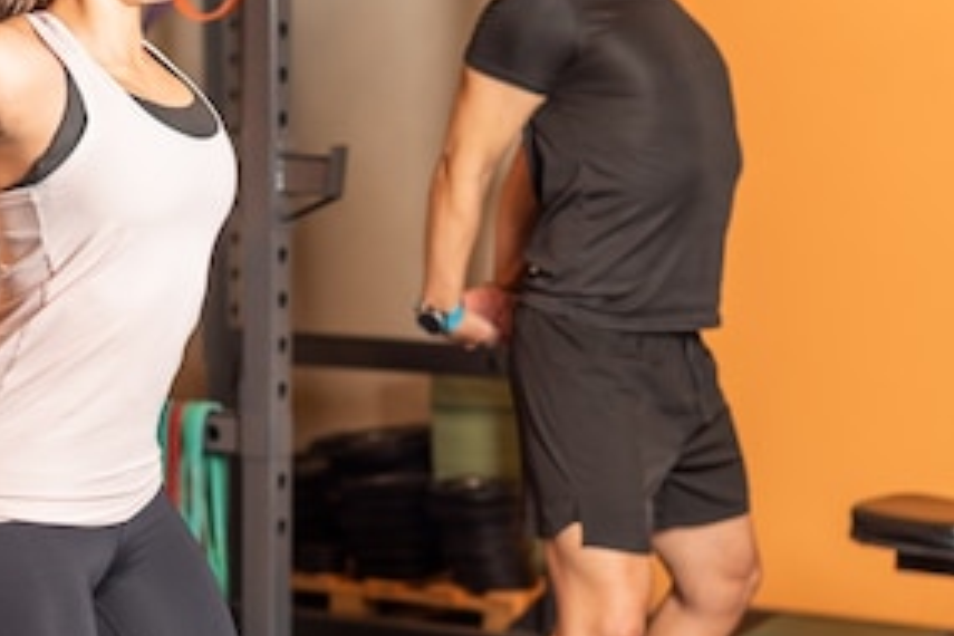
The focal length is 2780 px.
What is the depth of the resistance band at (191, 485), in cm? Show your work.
Edge pixels: (202, 399), (223, 591)
Physical size ≈ 31.6 cm
Size in the image = √((223 − 202)² + (591 − 399)²) = 193 px
Depth = focal length × physical size / size in the image = 2780 × 31.6 / 193 = 455.2 cm
